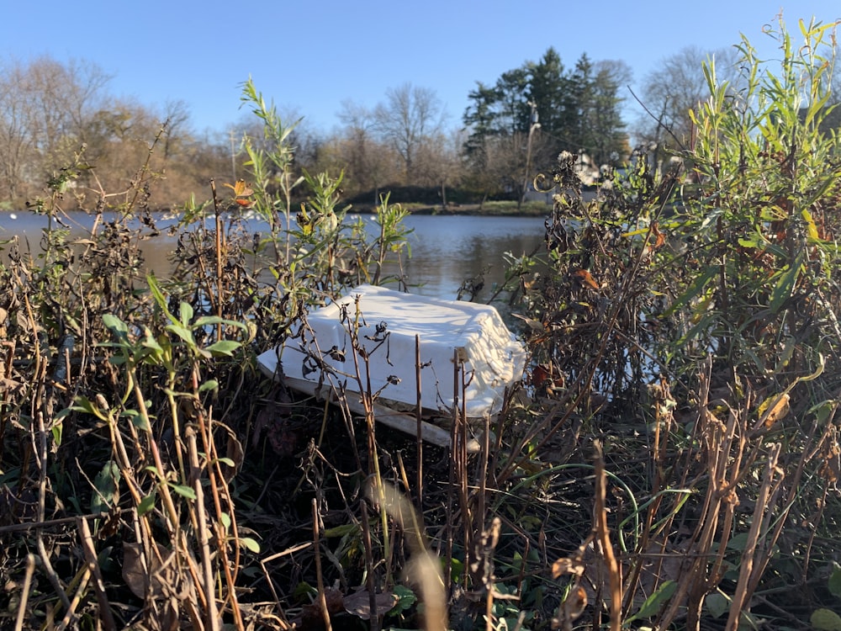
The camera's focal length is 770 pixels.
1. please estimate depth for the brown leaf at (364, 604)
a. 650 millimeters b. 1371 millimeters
a. 650 millimeters
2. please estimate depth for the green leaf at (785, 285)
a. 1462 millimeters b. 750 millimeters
b. 750 millimeters
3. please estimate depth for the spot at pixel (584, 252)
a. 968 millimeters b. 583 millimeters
a. 968 millimeters
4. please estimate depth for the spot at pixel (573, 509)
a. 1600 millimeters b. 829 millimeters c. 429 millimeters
b. 829 millimeters
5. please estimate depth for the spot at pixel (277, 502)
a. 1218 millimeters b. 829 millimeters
b. 829 millimeters
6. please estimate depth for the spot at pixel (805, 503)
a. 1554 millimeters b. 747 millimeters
b. 747 millimeters
